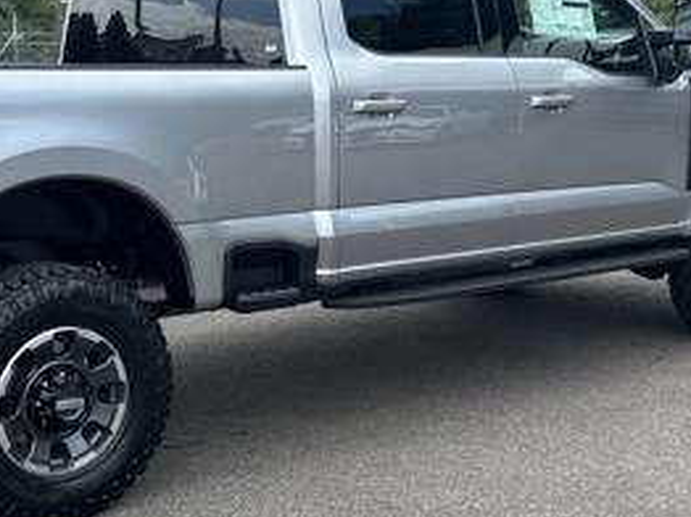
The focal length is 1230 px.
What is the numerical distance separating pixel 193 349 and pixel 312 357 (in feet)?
2.15

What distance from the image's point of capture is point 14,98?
375 cm

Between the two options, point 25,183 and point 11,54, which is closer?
point 25,183

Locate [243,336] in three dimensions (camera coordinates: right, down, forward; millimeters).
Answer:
(-566, 429, 6777)

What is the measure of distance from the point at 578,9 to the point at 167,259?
2.49 m

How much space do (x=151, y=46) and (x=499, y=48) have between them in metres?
1.50

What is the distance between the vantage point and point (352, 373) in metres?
5.99

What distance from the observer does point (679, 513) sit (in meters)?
4.21

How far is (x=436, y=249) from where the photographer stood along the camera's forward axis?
5.04m

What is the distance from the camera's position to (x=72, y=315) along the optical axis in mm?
3896

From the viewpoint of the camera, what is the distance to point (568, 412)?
535cm

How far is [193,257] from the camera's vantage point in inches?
170

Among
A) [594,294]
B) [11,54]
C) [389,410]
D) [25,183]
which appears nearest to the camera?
[25,183]

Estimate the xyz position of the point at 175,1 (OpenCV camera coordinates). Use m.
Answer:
(-0.72, -1.09, 5.12)

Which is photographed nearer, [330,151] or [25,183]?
[25,183]

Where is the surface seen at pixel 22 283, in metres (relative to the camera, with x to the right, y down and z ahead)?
(-1.04, 0.08, 3.87)

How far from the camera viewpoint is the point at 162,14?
5.18m

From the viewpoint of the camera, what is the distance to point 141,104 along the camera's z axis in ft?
13.3

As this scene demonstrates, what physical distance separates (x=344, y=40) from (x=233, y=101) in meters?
0.63

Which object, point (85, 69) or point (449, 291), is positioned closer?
point (85, 69)

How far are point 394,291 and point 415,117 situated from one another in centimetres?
70

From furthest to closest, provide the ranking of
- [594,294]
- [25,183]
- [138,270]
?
1. [594,294]
2. [138,270]
3. [25,183]

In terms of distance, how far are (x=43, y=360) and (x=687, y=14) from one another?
3.44 metres
